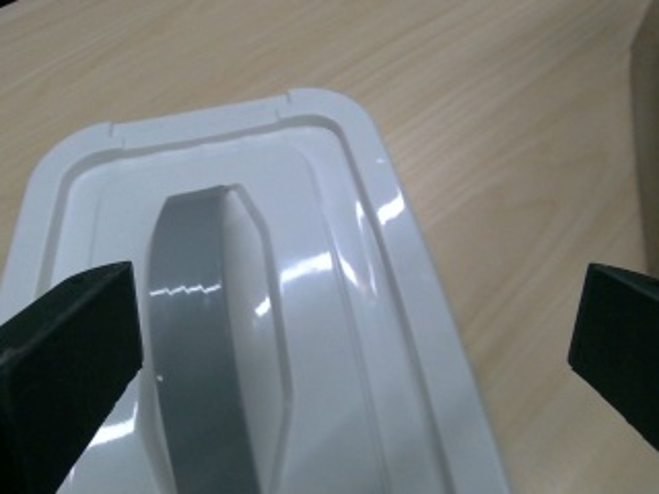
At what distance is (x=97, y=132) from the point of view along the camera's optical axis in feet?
0.745

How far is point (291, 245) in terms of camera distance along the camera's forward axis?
7.54 inches

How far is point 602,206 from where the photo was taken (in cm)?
20.1

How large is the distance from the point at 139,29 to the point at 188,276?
223 mm

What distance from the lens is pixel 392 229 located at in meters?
0.190

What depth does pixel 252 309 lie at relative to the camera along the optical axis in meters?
0.177

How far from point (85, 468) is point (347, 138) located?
0.171m

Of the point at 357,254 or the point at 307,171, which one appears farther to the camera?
the point at 307,171

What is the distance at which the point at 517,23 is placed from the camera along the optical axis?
0.900 feet

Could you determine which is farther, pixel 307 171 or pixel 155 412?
pixel 307 171

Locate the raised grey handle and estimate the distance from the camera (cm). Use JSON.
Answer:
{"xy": [202, 340], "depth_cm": 13.8}

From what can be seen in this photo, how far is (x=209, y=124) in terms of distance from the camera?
22.7 centimetres

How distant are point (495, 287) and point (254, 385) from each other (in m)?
0.102

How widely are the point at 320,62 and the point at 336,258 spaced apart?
0.440ft

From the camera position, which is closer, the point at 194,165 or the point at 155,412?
the point at 155,412

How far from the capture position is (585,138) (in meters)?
0.223

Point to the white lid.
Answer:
(235, 309)

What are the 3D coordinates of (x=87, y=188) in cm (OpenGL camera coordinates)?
(-11.9, 2.9, -21.4)

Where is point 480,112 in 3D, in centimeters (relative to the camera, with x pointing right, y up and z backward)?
(7.8, 7.0, -23.4)
